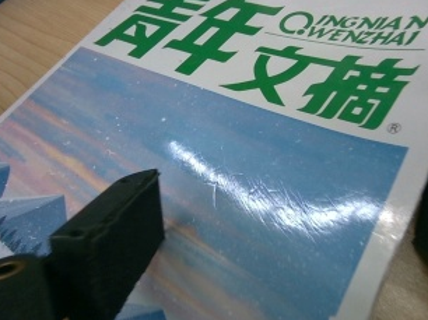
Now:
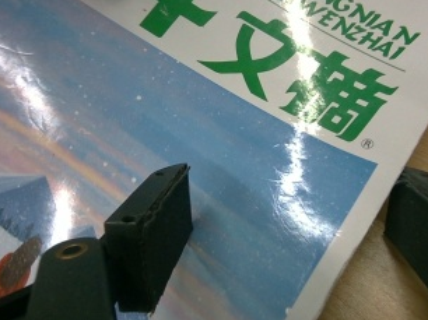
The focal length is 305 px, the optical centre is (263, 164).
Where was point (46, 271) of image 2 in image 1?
on the gripper
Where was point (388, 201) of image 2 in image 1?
on the gripper
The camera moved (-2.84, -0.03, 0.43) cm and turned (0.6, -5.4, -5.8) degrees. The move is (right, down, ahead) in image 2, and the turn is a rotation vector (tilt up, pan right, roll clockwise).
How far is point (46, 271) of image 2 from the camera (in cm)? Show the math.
In image 1: it moves with the camera, so can't triangulate
Depth ≈ 5.8 cm
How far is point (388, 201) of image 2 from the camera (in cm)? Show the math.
In image 1: it moves with the camera, so can't triangulate
Depth ≈ 9.1 cm
